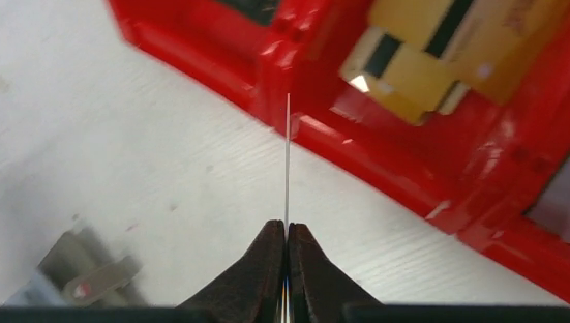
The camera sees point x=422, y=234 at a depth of 11 inches.
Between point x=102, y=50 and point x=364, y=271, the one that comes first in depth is point x=364, y=271.
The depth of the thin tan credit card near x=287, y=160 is 12 inches.
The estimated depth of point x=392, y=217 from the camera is 11 inches.
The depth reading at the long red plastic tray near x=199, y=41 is 11 inches.
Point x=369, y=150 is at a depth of 10 inches.
